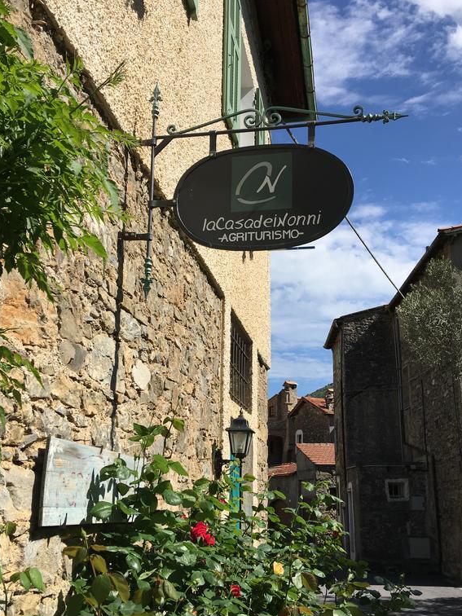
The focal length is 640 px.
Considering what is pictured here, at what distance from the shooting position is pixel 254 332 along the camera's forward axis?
8.58 m

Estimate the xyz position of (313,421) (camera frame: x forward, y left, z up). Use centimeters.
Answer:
(3564, -464, -641)

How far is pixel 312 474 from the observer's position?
26.1 m

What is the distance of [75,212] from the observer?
1.83 m

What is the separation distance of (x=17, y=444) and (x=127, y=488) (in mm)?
477

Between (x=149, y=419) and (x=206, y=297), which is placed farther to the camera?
(x=206, y=297)

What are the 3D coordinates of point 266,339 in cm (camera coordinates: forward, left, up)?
(975, -55, -48)

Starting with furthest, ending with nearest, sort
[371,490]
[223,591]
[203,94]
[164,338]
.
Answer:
[371,490] → [203,94] → [164,338] → [223,591]

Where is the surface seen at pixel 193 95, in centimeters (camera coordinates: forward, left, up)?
(531, 31, 175)

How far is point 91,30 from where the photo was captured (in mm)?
3278

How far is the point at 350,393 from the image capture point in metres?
20.2

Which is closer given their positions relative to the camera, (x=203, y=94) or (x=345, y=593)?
(x=345, y=593)

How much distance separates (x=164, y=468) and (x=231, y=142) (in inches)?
196

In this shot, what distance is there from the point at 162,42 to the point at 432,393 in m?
13.5

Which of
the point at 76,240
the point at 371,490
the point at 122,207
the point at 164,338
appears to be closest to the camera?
the point at 76,240

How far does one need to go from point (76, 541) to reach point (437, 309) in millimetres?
9493

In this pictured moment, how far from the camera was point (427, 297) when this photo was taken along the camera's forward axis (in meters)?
11.6

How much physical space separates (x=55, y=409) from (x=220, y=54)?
480 cm

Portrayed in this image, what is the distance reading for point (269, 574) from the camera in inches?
112

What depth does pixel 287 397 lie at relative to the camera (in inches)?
1637

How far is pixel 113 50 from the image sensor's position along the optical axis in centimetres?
357

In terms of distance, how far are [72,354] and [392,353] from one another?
711 inches
